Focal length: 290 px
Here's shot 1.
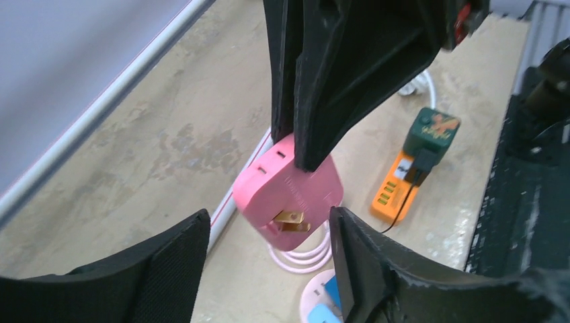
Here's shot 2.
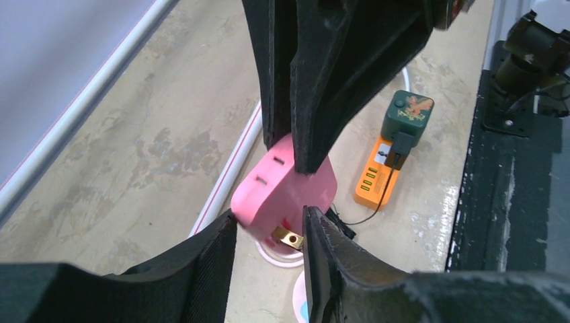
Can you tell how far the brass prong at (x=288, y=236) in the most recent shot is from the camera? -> 149 mm
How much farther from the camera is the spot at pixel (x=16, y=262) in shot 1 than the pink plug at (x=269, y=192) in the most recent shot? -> 347 mm
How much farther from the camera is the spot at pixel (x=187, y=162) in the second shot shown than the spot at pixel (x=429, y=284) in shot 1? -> 466 mm
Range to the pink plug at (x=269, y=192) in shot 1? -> 141 mm
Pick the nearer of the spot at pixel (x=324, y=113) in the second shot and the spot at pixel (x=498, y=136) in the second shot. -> the spot at pixel (x=324, y=113) in the second shot
